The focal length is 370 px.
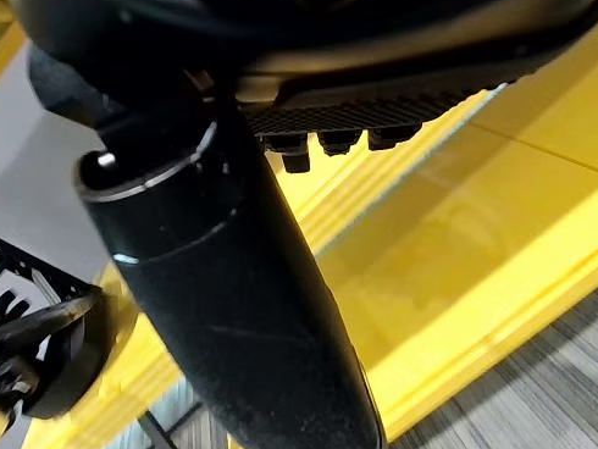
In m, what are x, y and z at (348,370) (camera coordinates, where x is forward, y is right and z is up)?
(0.090, 0.012, -0.036)

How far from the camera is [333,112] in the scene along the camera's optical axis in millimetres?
80

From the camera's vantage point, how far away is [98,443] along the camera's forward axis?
17.97 inches

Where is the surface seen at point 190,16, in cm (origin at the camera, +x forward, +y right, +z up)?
(5.1, -1.5, 2.9)

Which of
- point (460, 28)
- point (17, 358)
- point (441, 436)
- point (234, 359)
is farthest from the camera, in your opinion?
point (441, 436)

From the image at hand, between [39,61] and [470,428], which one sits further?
[470,428]

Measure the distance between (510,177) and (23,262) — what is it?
95.3 cm

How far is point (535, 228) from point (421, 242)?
188 millimetres

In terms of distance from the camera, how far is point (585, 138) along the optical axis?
0.60 metres

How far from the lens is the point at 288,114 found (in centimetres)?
7.8

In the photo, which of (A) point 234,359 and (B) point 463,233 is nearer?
(A) point 234,359

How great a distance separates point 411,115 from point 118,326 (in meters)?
0.56

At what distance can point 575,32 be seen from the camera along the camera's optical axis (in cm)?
6.2

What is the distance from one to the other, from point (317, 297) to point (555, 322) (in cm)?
72.9

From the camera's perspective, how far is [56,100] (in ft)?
0.20

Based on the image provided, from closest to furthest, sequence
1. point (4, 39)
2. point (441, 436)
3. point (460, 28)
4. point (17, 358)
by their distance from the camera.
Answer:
point (460, 28)
point (17, 358)
point (4, 39)
point (441, 436)

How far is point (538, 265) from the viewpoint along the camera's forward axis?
53.3 centimetres

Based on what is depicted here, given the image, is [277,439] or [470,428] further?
[470,428]

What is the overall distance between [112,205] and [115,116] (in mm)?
15

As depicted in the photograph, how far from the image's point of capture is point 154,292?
0.07m

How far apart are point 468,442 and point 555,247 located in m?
0.36

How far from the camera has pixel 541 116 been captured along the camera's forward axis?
0.68 metres

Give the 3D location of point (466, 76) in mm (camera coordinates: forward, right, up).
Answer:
(66, 30, 26)
